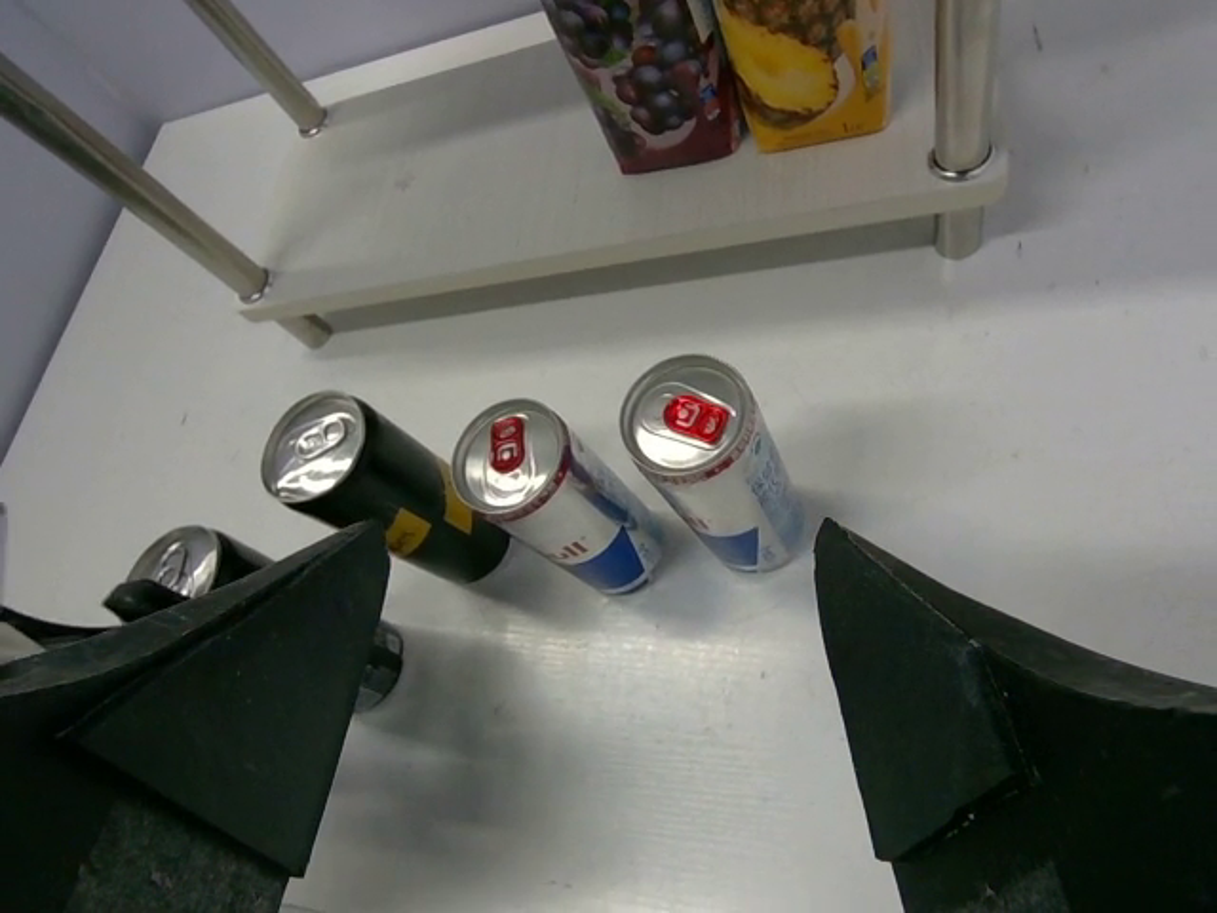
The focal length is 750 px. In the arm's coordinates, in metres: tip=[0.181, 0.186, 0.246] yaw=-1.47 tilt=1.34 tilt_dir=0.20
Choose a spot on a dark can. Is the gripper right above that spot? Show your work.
Dark can: at (371, 485)
Where the gripper would land: (807, 699)
Error right in the picture ≈ -0.158 m
Error up in the picture ≈ 0.079 m
Picture right, in the arm's axes = (cos(yaw), sin(yaw)) = (cos(-1.47), sin(-1.47)) = (0.101, -0.995)
Picture up, in the arm's axes = (-sin(yaw), cos(yaw)) = (0.995, 0.101)
Move = error right · picture right + error up · picture up = -0.158 · (0.101, -0.995) + 0.079 · (0.995, 0.101) = (0.063, 0.165) m
New position = tip + move = (0.181, 0.186) + (0.063, 0.165) = (0.244, 0.351) m
Length of the move = √(0.063² + 0.165²) = 0.177 m
Lined up (within 0.02 m)? 0.177 ≥ 0.02, so no
